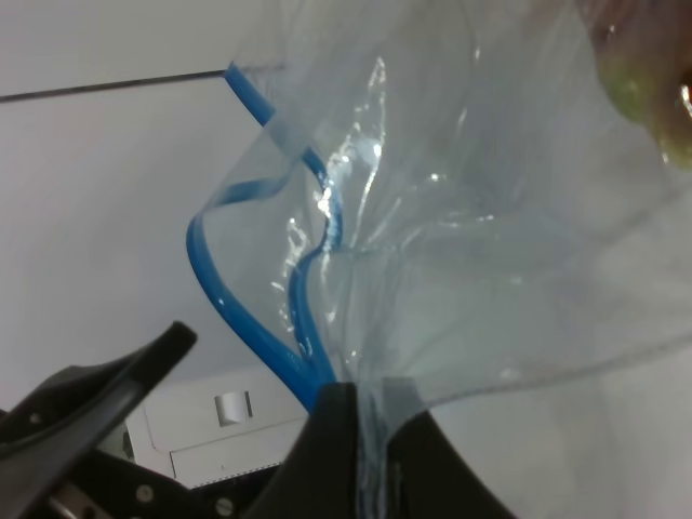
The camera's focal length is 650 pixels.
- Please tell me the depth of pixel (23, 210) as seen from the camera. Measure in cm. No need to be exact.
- 77 centimetres
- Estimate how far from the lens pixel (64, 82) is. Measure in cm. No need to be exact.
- 72 centimetres
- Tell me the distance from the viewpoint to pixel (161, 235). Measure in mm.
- 810 millimetres
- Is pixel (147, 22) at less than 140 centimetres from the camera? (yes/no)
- yes
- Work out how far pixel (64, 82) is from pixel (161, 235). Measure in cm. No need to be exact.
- 20 centimetres
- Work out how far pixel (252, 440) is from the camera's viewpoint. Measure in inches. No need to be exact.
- 56 inches
